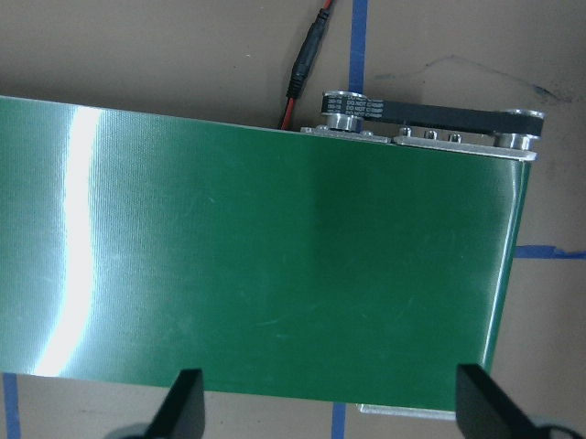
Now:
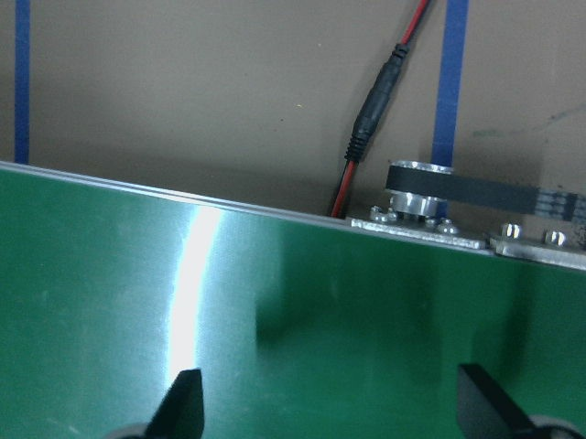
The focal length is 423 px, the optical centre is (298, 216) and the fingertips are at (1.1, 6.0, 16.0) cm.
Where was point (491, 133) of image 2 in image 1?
[387, 76]
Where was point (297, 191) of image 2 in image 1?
[250, 122]
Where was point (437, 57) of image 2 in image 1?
[349, 20]
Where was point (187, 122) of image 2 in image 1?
[154, 68]
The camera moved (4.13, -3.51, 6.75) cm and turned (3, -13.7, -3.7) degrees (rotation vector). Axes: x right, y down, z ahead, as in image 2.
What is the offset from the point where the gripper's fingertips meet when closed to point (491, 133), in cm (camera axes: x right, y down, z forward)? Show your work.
In image 1: (387, 76)
Lens distortion: small
Corrected for the turn = (387, 76) rotated by (-3, 13.7, 3.7) degrees = (507, 99)
Parallax in y = 99 − 133 = -34 px
Pixels from centre = 99 − 216 = -117 px
Depth = (focal length × move down − pixels from centre × move ahead) ÷ parallax = (423 × (-3.51) − (-117) × 6.75) ÷ (-34) = (-1484.73 − (-789.75)) ÷ (-34) = -694.98 ÷ (-34) = 20.4 cm
Right of the camera = (x − centre x) × depth ÷ focal length = (491 − 298) × 20.4 ÷ 423 = 9.3 cm
Down from the camera = (y − centre y) × depth ÷ focal length = (133 − 216) × 20.4 ÷ 423 = -4.0 cm
From the fingertips = (right, down, depth) − fingertips = (9.3, -4.0, 20.4) − (1.1, 6.0, 16.0) = (8.2, -10.0, 4.4) cm
Would closing now pinch that exact spot? no
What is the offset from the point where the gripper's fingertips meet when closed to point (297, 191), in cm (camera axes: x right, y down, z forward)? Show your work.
In image 1: (250, 122)
Lens distortion: small
Corrected for the turn = (250, 122) rotated by (-3, 13.7, 3.7) degrees = (357, 145)
Parallax in x = 357 − 297 = 60 px
Pixels from centre = 357 − 298 = 59 px
Depth = (focal length × move right − pixels from centre × move ahead) ÷ parallax = (423 × 4.13 − 59 × 6.75) ÷ 60 = (1746.99 − 398.25) ÷ 60 = 1348.74 ÷ 60 = 22.5 cm
Right of the camera = (x − centre x) × depth ÷ focal length = (297 − 298) × 22.5 ÷ 423 = -0.1 cm
Down from the camera = (y − centre y) × depth ÷ focal length = (191 − 216) × 22.5 ÷ 423 = -1.3 cm
From the fingertips = (right, down, depth) − fingertips = (-0.1, -1.3, 22.5) − (1.1, 6.0, 16.0) = (-1.2, -7.3, 6.5) cm
Would closing now pinch that exact spot? no
